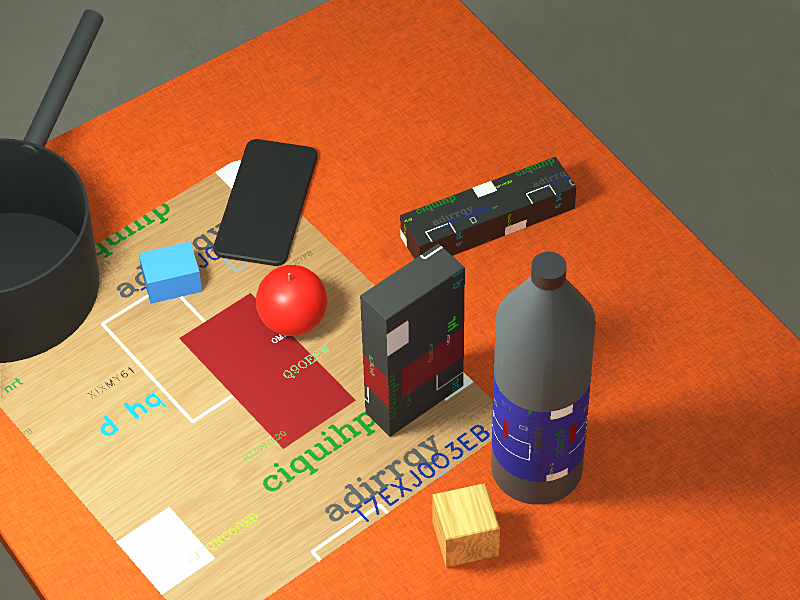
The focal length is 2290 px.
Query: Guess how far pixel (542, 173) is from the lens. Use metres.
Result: 2.4m
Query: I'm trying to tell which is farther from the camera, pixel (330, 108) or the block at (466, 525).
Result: Pixel (330, 108)
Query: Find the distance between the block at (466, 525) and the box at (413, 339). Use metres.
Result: 0.2m
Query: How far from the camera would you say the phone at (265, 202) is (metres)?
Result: 2.4m
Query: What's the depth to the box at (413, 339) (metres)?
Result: 2.1m
